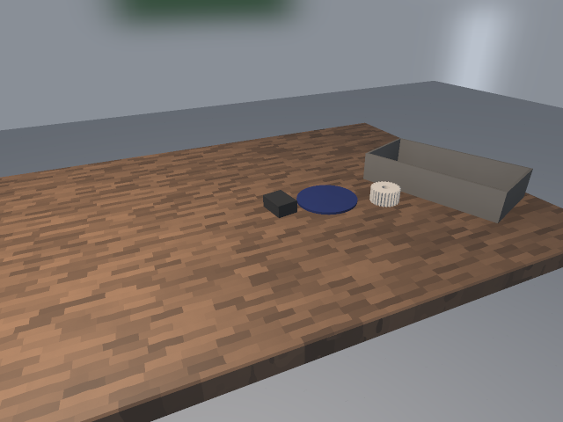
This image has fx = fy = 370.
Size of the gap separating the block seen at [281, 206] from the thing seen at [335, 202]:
0.014 metres
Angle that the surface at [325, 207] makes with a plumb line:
89 deg
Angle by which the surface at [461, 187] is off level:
90 deg
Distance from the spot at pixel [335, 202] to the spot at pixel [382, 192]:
0.074 metres
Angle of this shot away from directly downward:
61 deg
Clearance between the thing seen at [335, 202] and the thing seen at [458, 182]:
0.061 metres
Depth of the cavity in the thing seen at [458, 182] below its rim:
0.046 metres
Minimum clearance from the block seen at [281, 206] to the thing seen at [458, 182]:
0.171 metres
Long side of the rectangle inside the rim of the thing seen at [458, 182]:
0.224 metres
